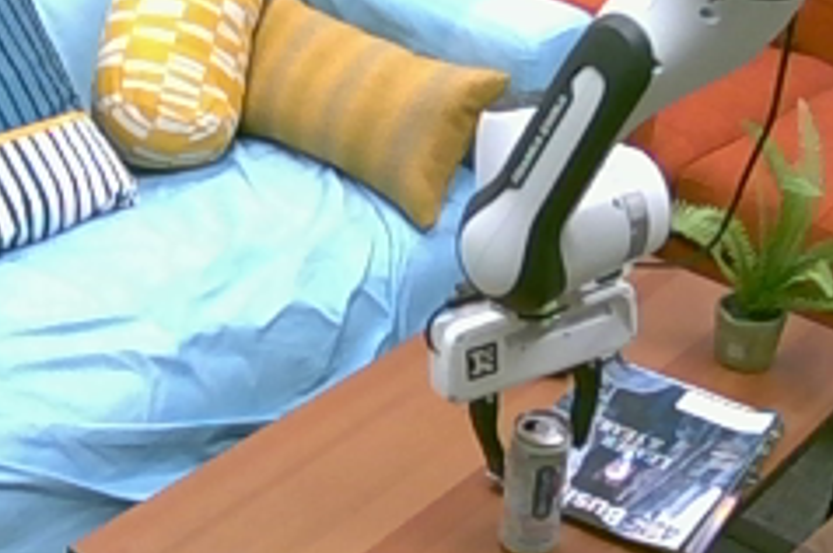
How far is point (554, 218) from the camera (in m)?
0.987
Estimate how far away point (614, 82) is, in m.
0.911
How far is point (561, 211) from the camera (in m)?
0.983
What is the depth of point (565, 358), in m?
1.239
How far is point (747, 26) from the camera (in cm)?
88.5
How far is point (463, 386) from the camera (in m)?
1.203
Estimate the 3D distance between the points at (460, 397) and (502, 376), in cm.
4.3
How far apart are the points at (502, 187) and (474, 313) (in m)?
0.200
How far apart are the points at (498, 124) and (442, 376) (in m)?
0.221
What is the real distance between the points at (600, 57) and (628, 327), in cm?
38.7
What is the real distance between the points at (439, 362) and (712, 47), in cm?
39.3
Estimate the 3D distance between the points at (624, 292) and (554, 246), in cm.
23.7
